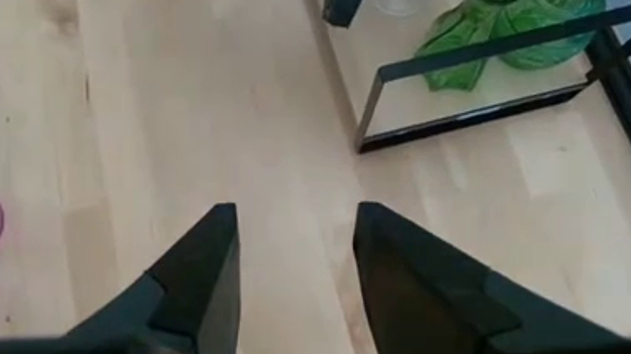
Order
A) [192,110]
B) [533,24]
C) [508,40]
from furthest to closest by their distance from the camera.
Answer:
[192,110] > [533,24] > [508,40]

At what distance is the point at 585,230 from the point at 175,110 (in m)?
0.384

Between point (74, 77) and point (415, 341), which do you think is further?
point (74, 77)

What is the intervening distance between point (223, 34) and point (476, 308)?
1.681 ft

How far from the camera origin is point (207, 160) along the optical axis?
509 mm

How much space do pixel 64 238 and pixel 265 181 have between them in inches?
7.83

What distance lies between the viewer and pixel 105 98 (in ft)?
1.711

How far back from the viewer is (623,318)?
48.6 cm

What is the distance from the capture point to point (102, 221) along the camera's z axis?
49.2cm

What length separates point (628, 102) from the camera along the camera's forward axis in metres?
0.520

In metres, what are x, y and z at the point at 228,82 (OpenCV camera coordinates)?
(-0.087, -0.095, 0.529)

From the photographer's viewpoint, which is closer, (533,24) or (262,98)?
(533,24)

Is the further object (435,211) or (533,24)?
(435,211)

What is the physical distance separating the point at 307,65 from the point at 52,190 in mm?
279

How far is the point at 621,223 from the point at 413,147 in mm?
183

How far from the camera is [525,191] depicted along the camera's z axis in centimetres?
50.9

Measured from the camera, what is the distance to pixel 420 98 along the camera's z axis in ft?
1.578

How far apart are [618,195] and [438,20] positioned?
0.731 feet

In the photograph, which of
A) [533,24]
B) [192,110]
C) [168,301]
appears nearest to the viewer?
[168,301]

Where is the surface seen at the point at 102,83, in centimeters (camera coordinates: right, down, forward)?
(-21.9, -9.6, 52.5)

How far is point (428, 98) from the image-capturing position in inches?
18.94

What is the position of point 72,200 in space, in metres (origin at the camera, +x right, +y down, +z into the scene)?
(-0.235, 0.023, 0.496)

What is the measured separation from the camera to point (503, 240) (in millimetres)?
499
